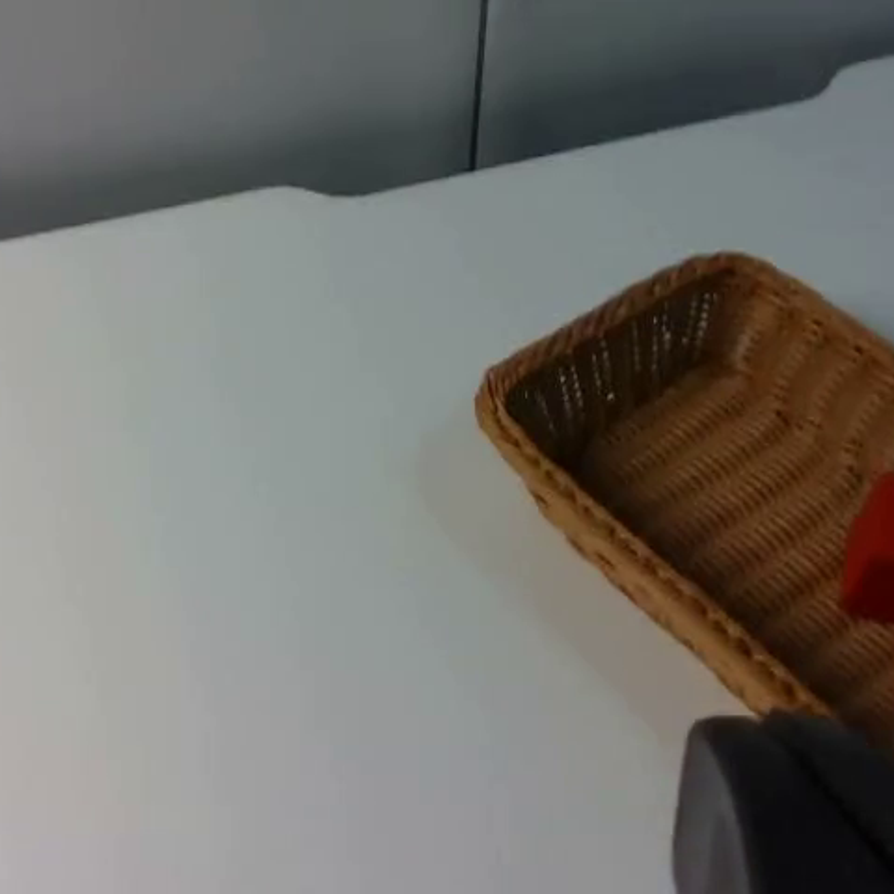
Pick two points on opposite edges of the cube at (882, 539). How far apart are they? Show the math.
True size ≈ 6.6 cm
Endpoints: (882, 477), (882, 623)
Apparent size = 623 - 477 = 146 px
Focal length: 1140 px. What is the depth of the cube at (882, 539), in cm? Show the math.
Distance = focal length · true size / apparent size = 1140 · 6.6 / 146 = 51.5 cm
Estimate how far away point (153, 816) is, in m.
0.50
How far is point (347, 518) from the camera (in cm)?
59.9
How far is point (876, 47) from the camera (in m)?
0.88
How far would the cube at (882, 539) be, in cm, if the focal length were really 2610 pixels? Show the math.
Distance = focal length · true size / apparent size = 2610 · 6.6 / 146 = 118.0 cm
